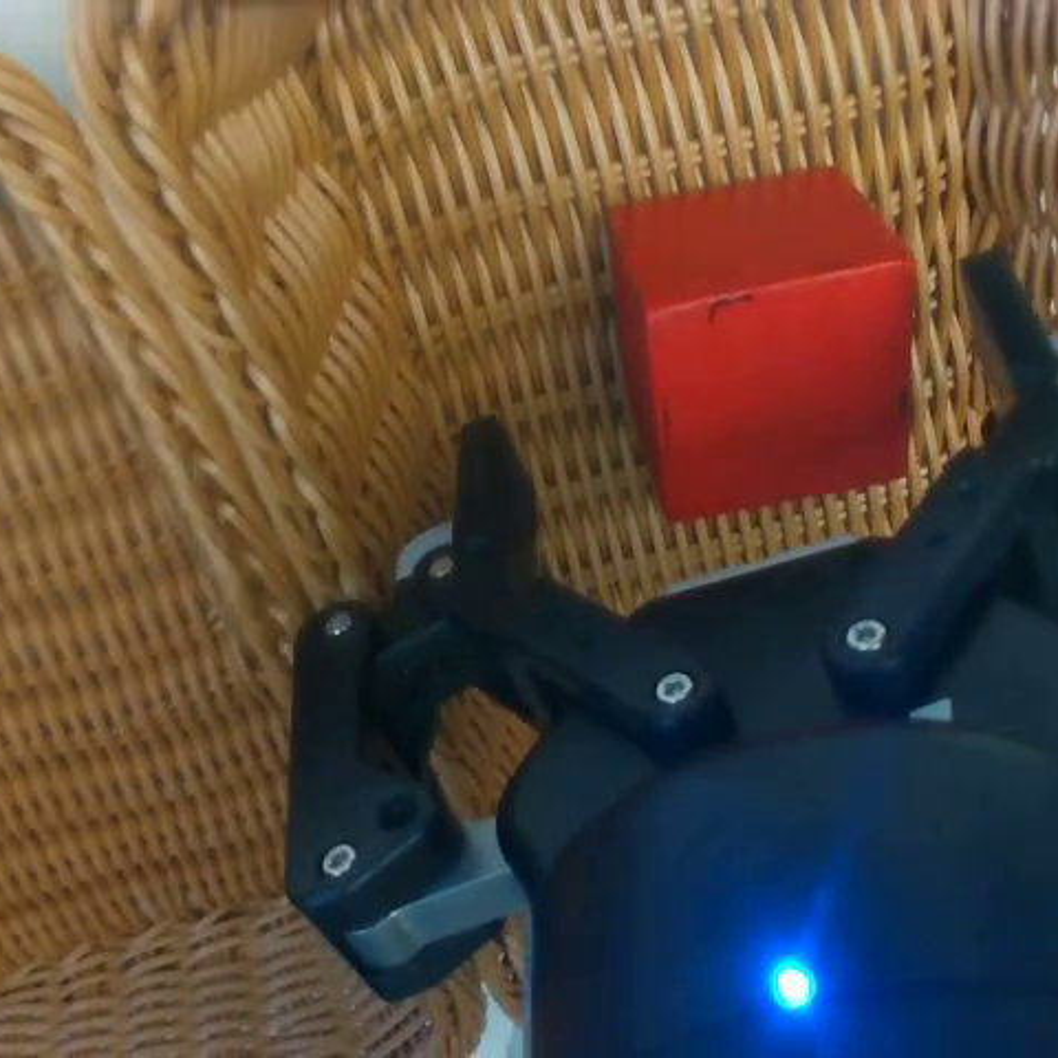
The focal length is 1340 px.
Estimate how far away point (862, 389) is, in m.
0.251
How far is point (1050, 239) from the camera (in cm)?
28.2
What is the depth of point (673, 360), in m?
0.243
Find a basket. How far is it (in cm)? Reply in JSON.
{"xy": [186, 329], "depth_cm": 23.5}
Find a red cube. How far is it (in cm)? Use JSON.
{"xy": [770, 292], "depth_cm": 23.8}
